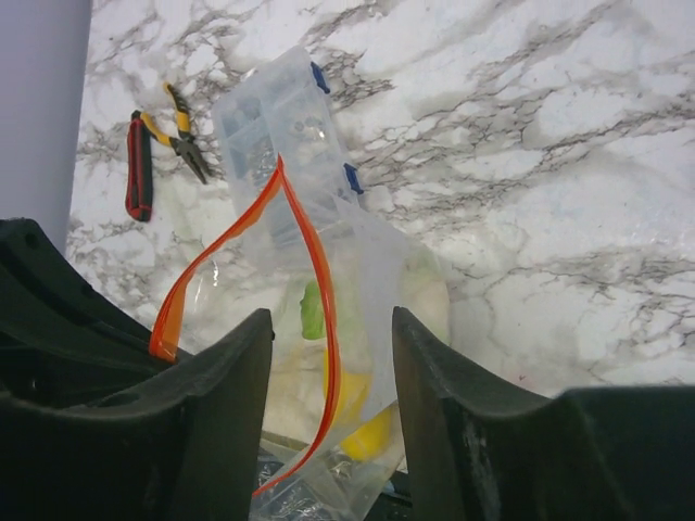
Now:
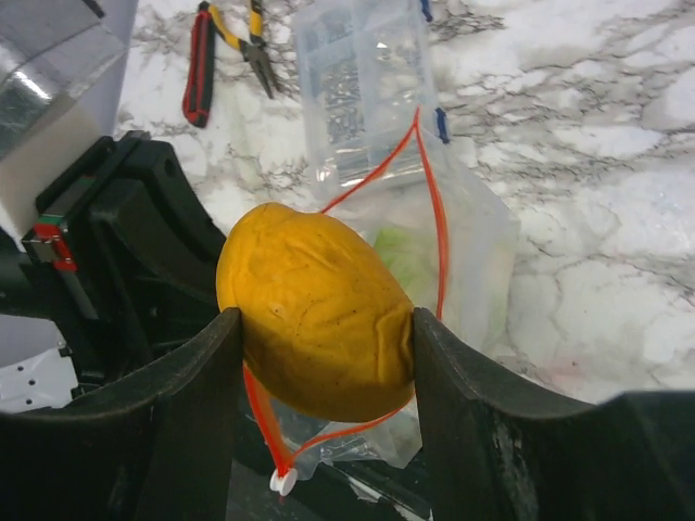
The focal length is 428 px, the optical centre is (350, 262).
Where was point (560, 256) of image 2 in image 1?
[485, 277]
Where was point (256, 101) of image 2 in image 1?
[193, 188]
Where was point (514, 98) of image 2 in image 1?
[413, 144]
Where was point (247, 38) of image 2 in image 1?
[176, 135]
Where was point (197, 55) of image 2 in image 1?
[134, 158]
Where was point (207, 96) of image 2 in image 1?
[148, 191]
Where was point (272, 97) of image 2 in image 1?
[205, 182]
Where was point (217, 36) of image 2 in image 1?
[151, 138]
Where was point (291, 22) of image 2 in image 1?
[212, 114]
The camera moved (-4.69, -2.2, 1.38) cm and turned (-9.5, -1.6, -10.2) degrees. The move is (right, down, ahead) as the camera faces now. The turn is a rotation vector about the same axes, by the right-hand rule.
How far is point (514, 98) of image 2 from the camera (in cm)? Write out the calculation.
In image 1: (413, 144)
Lens distortion: small
Corrected for the turn = (413, 144) rotated by (9.5, 1.6, 10.2) degrees = (457, 78)
Parallax in x = 457 - 514 = -57 px
Pixels from centre = 457 - 350 = 107 px
Depth = (focal length * move right - pixels from centre * move ahead) / parallax = (428 * (-4.69) - 107 * 1.38) / (-57) = (-2007.32 - 147.66) / (-57) = -2154.98 / (-57) = 37.8 cm
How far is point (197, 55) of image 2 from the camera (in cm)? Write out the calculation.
In image 1: (134, 158)
Lens distortion: small
Corrected for the turn = (134, 158) rotated by (9.5, 1.6, 10.2) degrees = (165, 43)
Parallax in x = 165 - 197 = -32 px
Pixels from centre = 165 - 350 = -185 px
Depth = (focal length * move right - pixels from centre * move ahead) / parallax = (428 * (-4.69) - (-185) * 1.38) / (-32) = (-2007.32 - (-255.3)) / (-32) = -1752.02 / (-32) = 54.8 cm
